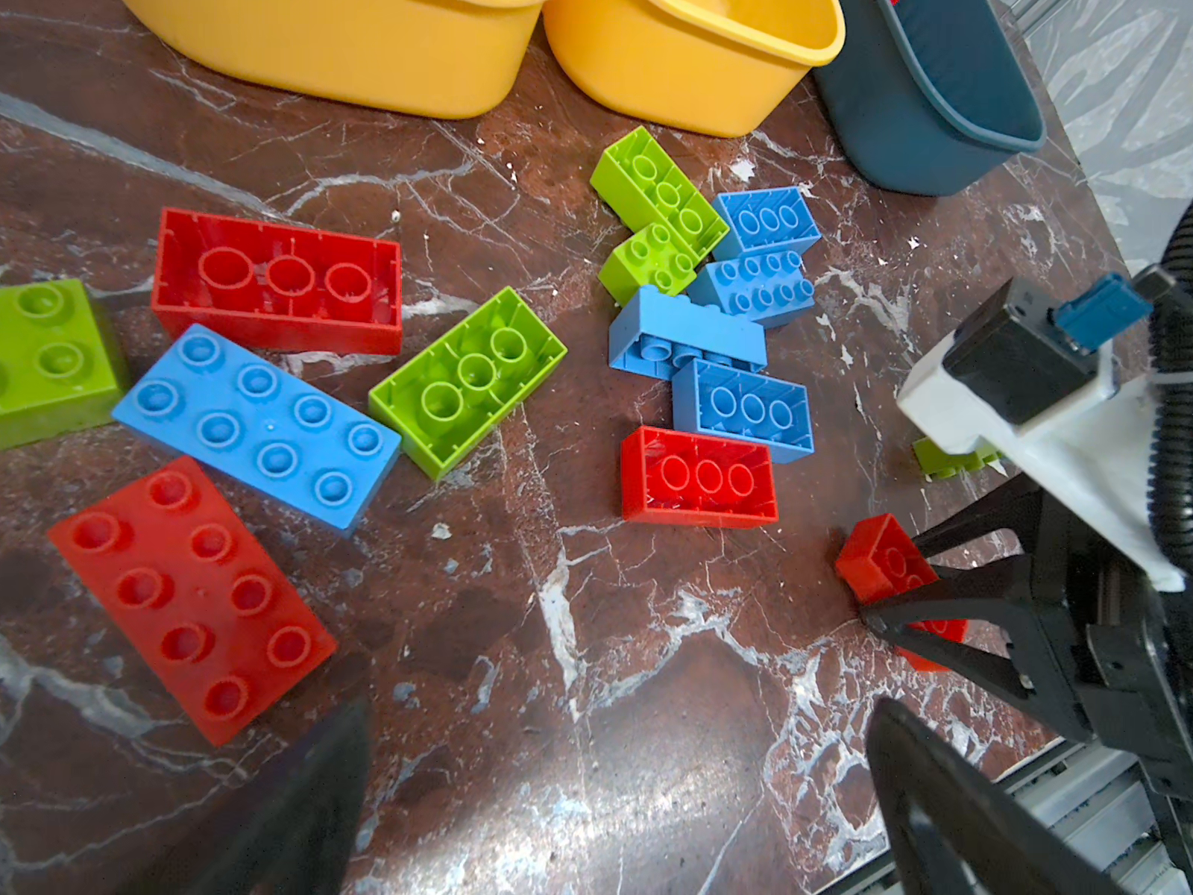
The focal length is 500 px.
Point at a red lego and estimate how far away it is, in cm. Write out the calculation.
Location: (180, 573)
Endpoints: (116, 493), (277, 698)
Span in pixels = √((277 - 116)² + (698 - 493)²) = 261 px
True span ≈ 6.4 cm
Distance = focal length × true span / span in pixels = 500 × 6.4 / 261 = 12.3 cm
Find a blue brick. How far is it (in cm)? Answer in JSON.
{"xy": [214, 402], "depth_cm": 14.3}
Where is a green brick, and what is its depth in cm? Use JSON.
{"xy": [463, 383], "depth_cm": 17.2}
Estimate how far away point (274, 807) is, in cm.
7.0
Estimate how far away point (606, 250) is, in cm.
24.4
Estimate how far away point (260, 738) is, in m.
0.141
